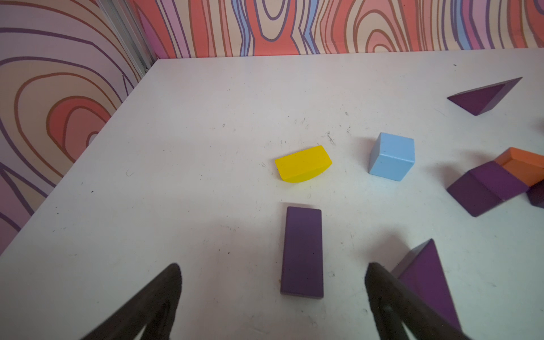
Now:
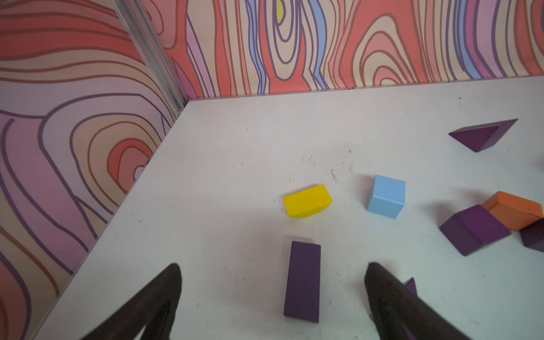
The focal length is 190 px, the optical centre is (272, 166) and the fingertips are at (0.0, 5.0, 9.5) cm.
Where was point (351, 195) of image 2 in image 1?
[351, 158]
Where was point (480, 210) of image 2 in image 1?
[494, 166]
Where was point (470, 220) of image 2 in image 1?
[485, 176]
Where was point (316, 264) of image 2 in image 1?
[316, 231]
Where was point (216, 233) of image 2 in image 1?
[192, 203]
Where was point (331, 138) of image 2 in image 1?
[326, 100]
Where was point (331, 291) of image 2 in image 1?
[334, 262]
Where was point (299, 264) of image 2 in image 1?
[297, 232]
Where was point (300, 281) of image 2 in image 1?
[299, 251]
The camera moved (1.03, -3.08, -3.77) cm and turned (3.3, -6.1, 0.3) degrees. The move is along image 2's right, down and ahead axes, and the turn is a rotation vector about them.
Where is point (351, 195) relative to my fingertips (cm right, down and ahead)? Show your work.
In image 1: (351, 158)
Lens distortion: small, but non-square pixels can throw off triangulation
Depth by eye: about 23.8 cm
Right of the camera: about 9.8 cm
Down from the camera: about 3.3 cm
From the fingertips = (right, down, depth) - fingertips = (9.8, 3.3, 23.8) - (0.0, 5.0, 9.5) = (9.8, -1.7, 14.3) cm
Would the fingertips close on that exact spot? no
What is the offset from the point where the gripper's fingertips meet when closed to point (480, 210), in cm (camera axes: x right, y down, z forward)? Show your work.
In image 1: (494, 166)
Lens distortion: small
Without the rotation = (494, 166) rotated by (-3.3, 6.1, -0.3) degrees = (549, 176)
Disparity in x = 549 - 480 = 69 px
Pixels from centre = 549 - 272 = 277 px
Depth = (focal length * move right - pixels from centre * move ahead) / disparity = (190 * 1.03 - 277 * (-3.77)) / 69 = (195.7 - (-1044.29)) / 69 = 1239.99 / 69 = 18.0 cm
Right of the camera: about 19.7 cm
Down from the camera: about 3.8 cm
From the fingertips = (right, down, depth) - fingertips = (19.7, 3.8, 18.0) - (0.0, 5.0, 9.5) = (19.7, -1.2, 8.5) cm
Would the fingertips close on that exact spot? no
